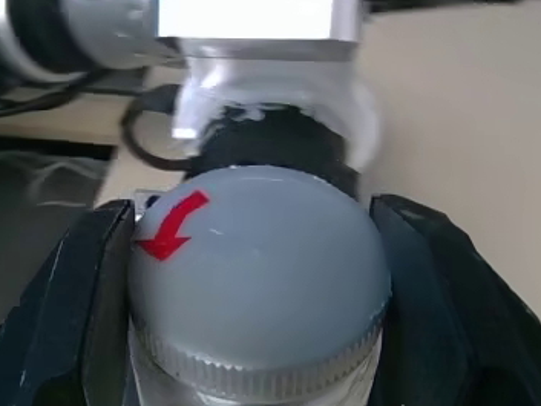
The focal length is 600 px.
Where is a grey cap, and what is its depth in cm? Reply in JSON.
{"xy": [258, 275], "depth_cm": 11.4}
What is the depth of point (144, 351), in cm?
11.7
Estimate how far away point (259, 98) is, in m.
0.197
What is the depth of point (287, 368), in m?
0.104
